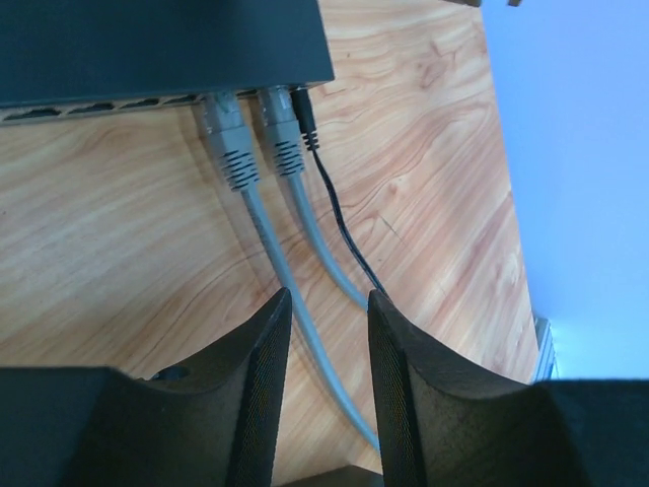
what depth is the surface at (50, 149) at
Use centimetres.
11.2 centimetres.
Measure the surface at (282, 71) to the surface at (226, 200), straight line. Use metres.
0.054 metres.
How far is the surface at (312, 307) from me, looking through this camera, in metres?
0.198 metres.
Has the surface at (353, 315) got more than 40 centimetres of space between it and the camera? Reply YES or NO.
NO.
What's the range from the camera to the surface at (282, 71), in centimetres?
15.0 centimetres.
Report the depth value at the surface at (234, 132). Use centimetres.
14.1 centimetres.
